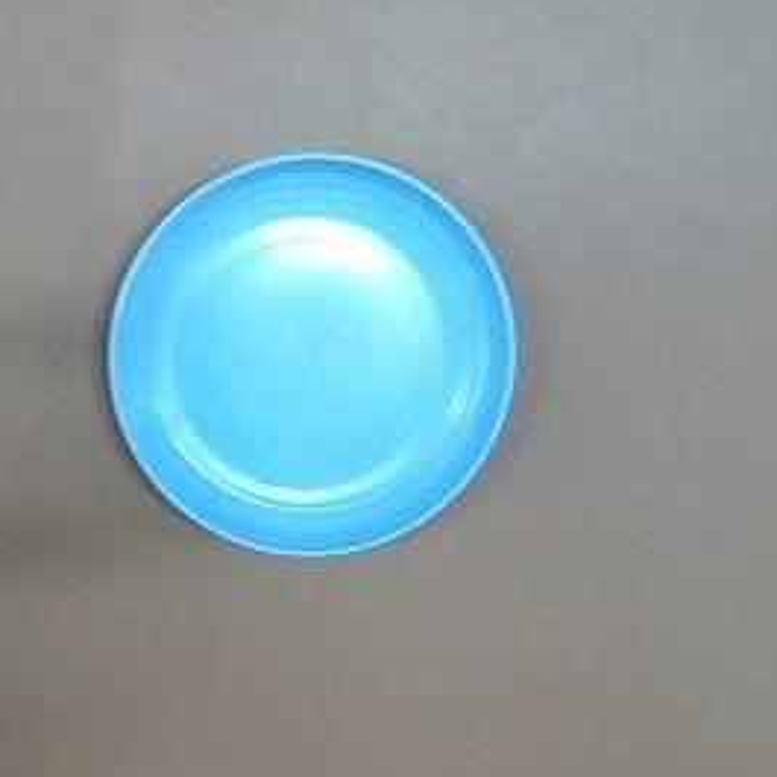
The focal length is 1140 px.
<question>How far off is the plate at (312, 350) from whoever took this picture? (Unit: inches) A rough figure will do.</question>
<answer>22 in.</answer>
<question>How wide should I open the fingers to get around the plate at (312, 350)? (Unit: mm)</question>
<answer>198 mm.</answer>
